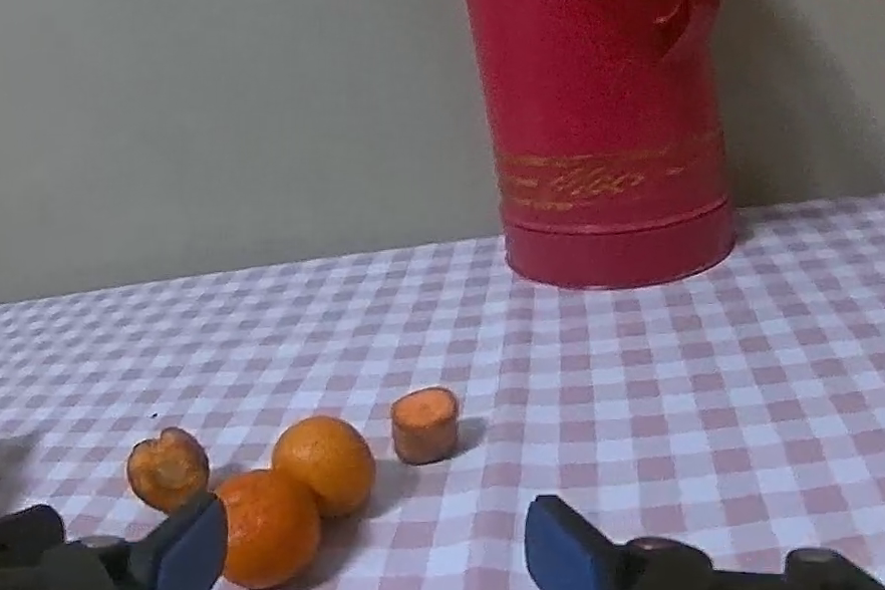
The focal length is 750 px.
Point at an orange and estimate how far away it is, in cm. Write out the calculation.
Location: (275, 527)
Opposite edges: (264, 470), (275, 586)
Apparent size = √((275 - 264)² + (586 - 470)²) = 117 px
Real size ≈ 4.0 cm
Distance from the camera = focal length × real size / apparent size = 750 × 4.0 / 117 = 25.6 cm
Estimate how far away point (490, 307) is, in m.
0.428
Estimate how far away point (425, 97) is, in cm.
53.9
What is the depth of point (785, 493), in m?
0.230
